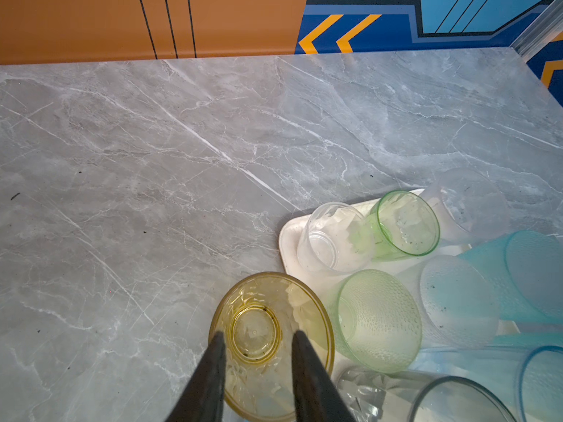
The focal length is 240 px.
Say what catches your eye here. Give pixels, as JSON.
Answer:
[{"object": "grey glass", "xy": [463, 407]}]

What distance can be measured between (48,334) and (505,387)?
0.41m

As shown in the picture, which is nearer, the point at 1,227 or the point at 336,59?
the point at 1,227

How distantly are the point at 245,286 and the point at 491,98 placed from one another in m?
0.64

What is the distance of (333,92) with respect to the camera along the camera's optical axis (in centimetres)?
46.3

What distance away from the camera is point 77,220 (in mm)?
292

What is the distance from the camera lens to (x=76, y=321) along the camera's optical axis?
0.25 metres

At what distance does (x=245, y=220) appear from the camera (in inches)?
13.22

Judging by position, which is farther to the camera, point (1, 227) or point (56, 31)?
point (56, 31)

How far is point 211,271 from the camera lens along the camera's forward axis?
303 millimetres

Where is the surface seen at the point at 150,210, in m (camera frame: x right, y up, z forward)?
(-0.178, 0.001, 0.315)

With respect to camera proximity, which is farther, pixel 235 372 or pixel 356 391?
pixel 356 391

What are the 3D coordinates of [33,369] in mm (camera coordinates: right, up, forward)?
(-256, -153, 232)

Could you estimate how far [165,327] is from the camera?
0.27 m

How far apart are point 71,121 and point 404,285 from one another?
0.48 metres

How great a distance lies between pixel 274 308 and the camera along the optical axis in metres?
0.17

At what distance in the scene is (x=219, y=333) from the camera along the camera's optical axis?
9.6 cm

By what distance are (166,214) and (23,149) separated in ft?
0.74
